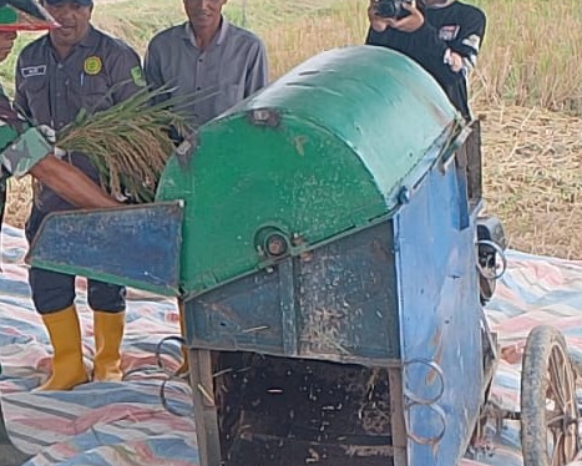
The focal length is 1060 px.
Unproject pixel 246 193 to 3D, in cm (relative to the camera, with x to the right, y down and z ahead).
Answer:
(-10, -9, 248)

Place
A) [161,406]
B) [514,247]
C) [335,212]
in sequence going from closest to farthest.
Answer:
[335,212] → [161,406] → [514,247]

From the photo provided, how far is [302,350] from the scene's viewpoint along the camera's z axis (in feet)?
8.38

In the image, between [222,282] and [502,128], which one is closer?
[222,282]

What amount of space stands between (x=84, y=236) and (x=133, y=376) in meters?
1.63

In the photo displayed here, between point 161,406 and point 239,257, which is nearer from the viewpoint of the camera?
point 239,257

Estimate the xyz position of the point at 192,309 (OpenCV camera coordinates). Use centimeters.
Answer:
(-24, 19, 259)

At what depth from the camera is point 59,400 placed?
3.86 metres

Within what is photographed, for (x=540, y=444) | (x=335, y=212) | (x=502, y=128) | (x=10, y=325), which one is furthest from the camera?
(x=502, y=128)

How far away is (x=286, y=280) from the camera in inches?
98.5

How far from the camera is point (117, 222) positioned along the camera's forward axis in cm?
256

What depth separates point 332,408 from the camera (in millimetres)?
3326

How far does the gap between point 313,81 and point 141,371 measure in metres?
1.88

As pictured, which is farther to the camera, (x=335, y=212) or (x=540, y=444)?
(x=540, y=444)

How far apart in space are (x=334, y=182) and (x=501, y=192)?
488 cm

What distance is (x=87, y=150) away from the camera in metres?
3.06

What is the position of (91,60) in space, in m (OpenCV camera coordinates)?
(-0.73, -0.63, 3.81)

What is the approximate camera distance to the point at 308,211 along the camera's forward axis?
244 cm

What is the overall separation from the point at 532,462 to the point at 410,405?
72 cm

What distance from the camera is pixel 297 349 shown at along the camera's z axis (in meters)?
2.55

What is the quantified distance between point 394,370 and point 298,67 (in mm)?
986

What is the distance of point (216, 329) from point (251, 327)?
0.09 metres

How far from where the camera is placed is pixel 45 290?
3.95 metres
